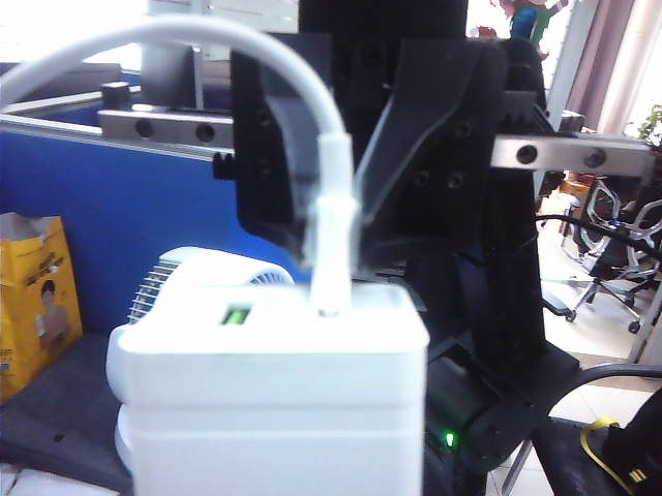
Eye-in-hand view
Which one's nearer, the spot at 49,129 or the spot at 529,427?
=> The spot at 529,427.
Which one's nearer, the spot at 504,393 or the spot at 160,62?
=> The spot at 504,393.
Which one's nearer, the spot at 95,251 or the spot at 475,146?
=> The spot at 475,146.
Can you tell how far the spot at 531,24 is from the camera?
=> Approx. 165.0 cm.
